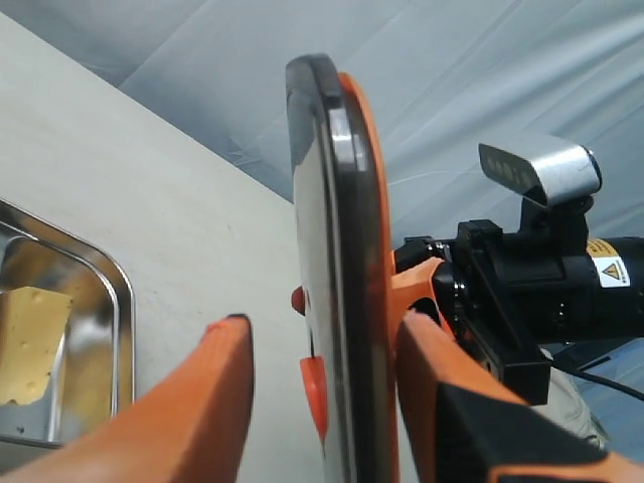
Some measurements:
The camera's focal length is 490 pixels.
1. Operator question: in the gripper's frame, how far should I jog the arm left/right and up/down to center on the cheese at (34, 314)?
Move 18.5 centimetres left and 9.8 centimetres down.
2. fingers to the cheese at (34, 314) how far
It's 27.6 centimetres.
